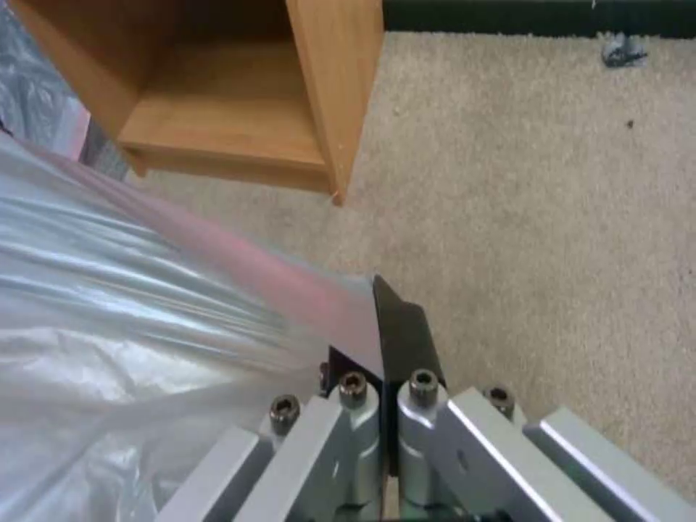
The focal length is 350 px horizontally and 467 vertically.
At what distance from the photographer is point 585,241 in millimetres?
466

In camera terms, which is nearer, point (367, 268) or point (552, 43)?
point (367, 268)

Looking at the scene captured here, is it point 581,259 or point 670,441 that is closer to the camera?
point 670,441

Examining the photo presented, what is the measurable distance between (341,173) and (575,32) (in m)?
0.45

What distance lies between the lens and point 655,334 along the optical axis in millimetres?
412

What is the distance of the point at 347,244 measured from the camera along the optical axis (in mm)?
523

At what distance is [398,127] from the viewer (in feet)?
1.93

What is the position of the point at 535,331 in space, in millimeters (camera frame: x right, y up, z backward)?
(233, -66, -435)

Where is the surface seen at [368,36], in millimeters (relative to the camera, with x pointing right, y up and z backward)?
(33, 278, -579)

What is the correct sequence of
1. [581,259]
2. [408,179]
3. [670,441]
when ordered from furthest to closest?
[408,179]
[581,259]
[670,441]

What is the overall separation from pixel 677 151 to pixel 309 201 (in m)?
0.54

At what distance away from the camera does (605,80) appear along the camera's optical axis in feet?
1.82

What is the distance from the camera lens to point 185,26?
0.69 metres

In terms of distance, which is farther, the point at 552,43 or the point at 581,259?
the point at 552,43

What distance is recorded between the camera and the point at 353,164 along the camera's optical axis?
57.6 centimetres

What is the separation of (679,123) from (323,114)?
0.52m

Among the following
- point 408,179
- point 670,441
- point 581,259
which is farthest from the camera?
point 408,179

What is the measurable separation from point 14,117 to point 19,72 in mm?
67

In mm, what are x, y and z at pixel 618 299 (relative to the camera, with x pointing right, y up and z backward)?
(336, -36, -433)

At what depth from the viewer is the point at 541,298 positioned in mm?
448

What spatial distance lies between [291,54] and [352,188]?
0.705 feet

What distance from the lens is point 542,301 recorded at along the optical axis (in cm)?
44.7

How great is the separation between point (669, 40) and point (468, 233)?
43.0 centimetres
